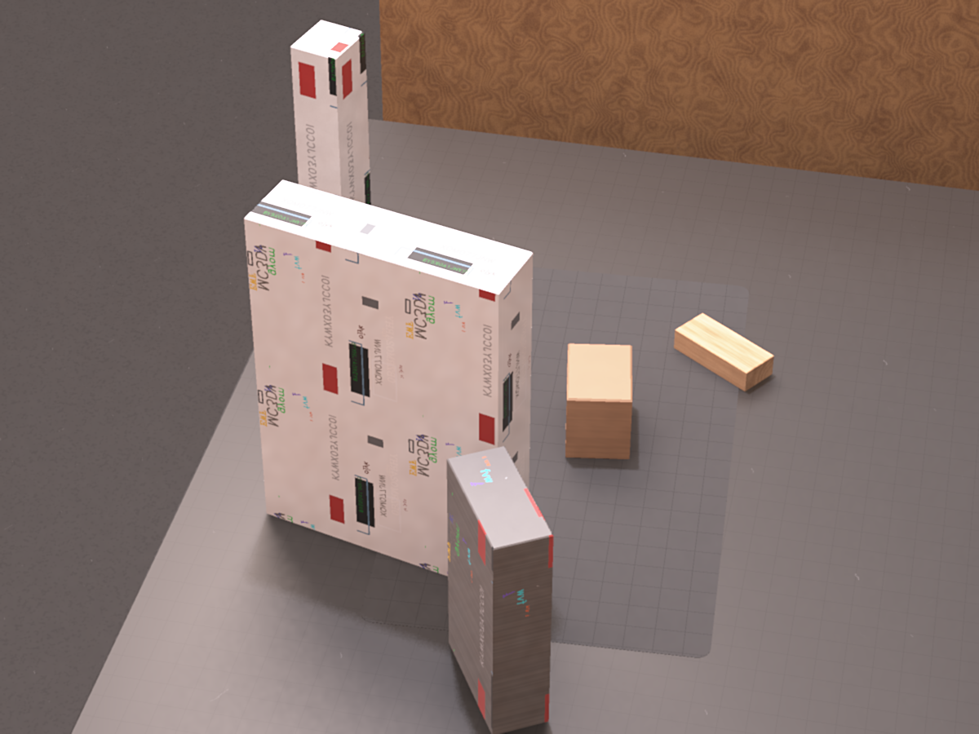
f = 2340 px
Question: I'd like to know the distance between the block at (x=599, y=401) and the box at (x=382, y=365).
Answer: 22 cm

Question: How far does the box at (x=382, y=365) lie from the point of view of this shot?
Answer: 158 cm

Question: Camera-to-block at (x=599, y=401) range?
Answer: 174 cm

Question: Quick one: depth of the spot at (x=440, y=218)?
Answer: 203 cm

Question: Give the 3D distance separating the spot at (x=539, y=487) and the spot at (x=266, y=475).
Answer: 21 cm

